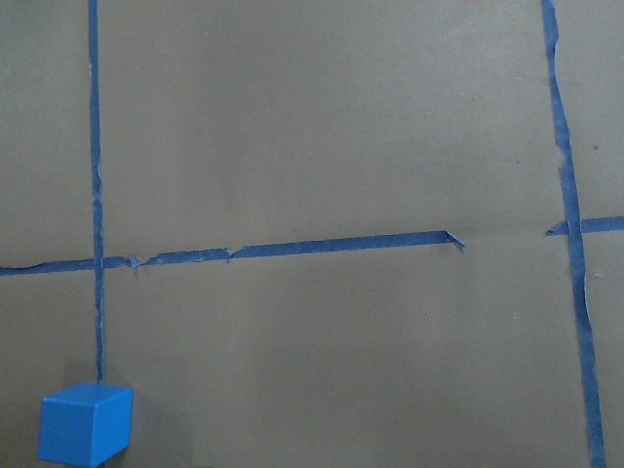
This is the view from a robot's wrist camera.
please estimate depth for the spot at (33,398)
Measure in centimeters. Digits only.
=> 41
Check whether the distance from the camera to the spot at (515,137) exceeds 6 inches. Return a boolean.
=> True
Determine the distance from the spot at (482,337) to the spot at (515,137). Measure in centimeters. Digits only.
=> 15
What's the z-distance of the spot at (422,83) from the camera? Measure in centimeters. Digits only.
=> 36
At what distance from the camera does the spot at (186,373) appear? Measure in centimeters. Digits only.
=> 38
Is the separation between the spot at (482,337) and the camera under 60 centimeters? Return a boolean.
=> True
